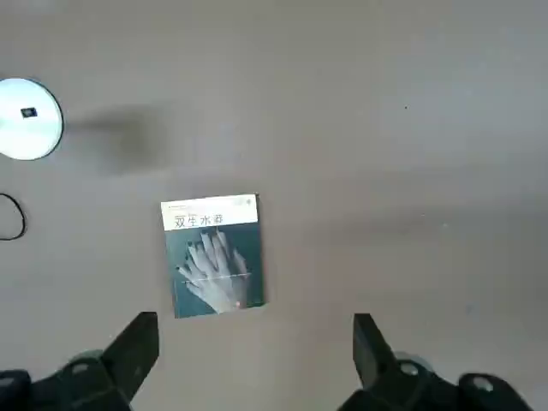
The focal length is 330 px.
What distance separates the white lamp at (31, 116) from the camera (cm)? 56.2 cm.
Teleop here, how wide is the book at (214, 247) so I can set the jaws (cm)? 16.6 cm.
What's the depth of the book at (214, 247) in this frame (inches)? 23.4 in.
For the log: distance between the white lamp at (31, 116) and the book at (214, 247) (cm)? 38.5 cm.
